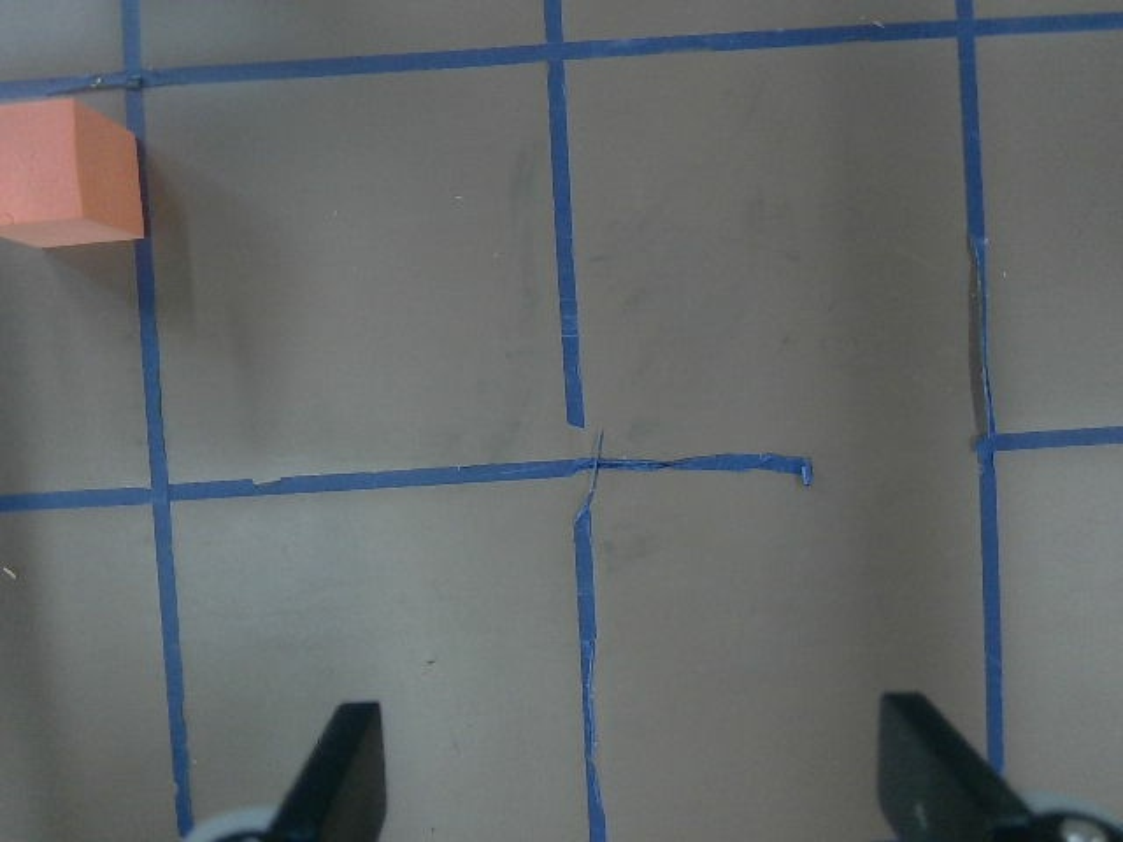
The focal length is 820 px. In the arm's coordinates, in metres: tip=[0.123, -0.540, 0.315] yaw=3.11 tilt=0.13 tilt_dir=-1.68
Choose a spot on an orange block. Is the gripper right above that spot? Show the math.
Orange block: pixel (67, 158)
Spot straight below the gripper: (586, 537)
Gap right in the picture: about -0.260 m
Gap up in the picture: about 0.206 m
Picture right, in the arm's axes = (cos(yaw), sin(yaw)) = (cos(3.11), sin(3.11)) = (-1.000, 0.032)
Picture up, in the arm's axes = (-sin(yaw), cos(yaw)) = (-0.032, -1.000)
Move = gap right * picture right + gap up * picture up = -0.260 * (-1.000, 0.032) + 0.206 * (-0.032, -1.000) = (0.253, -0.214) m
New position = tip + move = (0.123, -0.540) + (0.253, -0.214) = (0.376, -0.754) m
Distance to move = sqrt(0.253^2 + (-0.214)^2) = 0.331 m
Lined up (within 0.02 m)? 0.331 >= 0.02, so no
